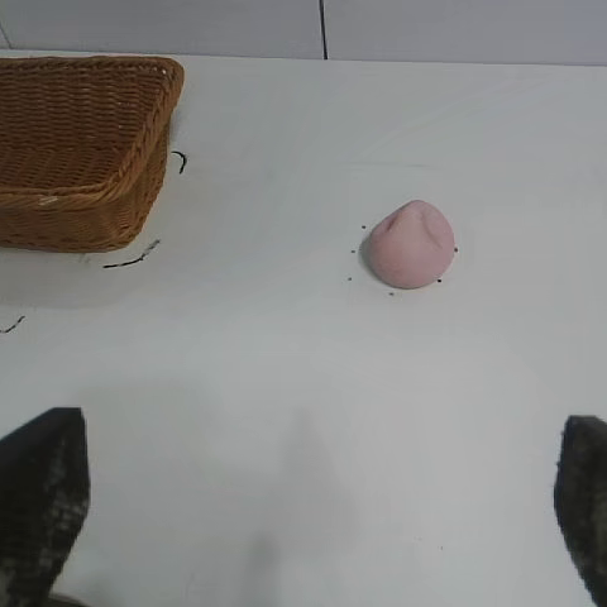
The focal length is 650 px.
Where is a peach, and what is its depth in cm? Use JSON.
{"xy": [409, 244], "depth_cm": 45.4}
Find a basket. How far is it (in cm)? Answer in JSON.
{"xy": [37, 144], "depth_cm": 61.3}
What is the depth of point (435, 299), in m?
0.471
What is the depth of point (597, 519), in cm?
10.8
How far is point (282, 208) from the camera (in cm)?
55.4
